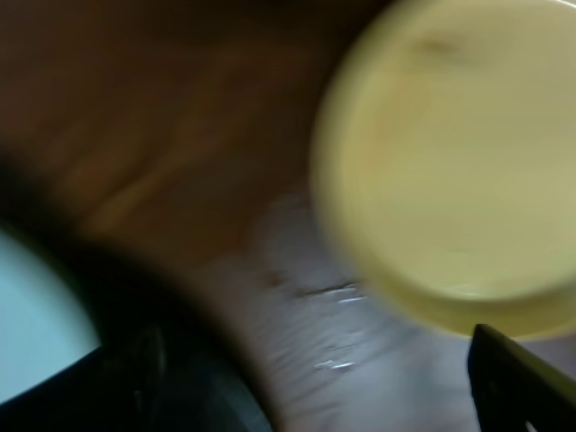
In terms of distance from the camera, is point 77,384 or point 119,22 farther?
point 119,22

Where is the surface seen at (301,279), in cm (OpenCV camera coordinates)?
(0.9, 3.8, 23.8)

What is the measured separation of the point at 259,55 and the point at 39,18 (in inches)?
5.02

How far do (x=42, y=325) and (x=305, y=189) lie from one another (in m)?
0.20

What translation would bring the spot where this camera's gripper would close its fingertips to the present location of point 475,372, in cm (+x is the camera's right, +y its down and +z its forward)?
(3.9, 0.2, -0.6)

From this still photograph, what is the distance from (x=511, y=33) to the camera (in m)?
0.19

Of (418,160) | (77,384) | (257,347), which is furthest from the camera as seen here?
(257,347)

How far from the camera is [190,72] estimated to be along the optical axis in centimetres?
21.9

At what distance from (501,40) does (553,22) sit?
1.02 inches

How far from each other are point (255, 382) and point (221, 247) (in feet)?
0.31

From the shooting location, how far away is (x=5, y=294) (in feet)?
0.85

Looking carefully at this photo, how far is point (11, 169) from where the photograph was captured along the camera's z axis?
0.25 metres

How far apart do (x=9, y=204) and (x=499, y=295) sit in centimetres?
30.7

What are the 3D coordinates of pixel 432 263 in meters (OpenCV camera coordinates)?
(0.085, 0.028, 0.223)

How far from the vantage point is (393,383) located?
0.25 metres

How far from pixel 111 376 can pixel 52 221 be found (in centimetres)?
21.5

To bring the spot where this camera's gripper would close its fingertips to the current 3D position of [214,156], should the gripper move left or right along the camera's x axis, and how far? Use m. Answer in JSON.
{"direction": "left", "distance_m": 0.048}

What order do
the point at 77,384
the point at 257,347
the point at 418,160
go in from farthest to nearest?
the point at 257,347, the point at 418,160, the point at 77,384

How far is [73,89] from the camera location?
23.2 centimetres

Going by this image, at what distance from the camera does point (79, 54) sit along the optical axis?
0.743 ft

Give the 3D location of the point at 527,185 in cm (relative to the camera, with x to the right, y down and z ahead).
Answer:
(13.1, -1.7, 20.5)

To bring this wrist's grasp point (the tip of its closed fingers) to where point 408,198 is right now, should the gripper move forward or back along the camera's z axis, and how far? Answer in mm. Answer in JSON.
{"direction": "forward", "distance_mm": 121}

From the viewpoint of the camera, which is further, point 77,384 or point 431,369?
point 431,369

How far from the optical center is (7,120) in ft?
0.79

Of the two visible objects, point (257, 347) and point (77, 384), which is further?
point (257, 347)

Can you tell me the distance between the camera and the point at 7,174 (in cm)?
25.0

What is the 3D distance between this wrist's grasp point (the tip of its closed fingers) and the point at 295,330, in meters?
0.16
